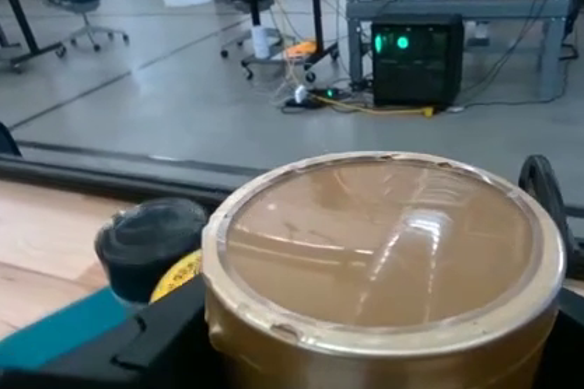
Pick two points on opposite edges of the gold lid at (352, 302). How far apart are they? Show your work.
True size ~ 5.2 cm
Endpoints: (206, 302), (556, 302)
Size in pixels = 556 - 206 = 350 px
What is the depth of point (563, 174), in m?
2.072
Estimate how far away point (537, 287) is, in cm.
6.7
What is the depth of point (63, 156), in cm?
265.5
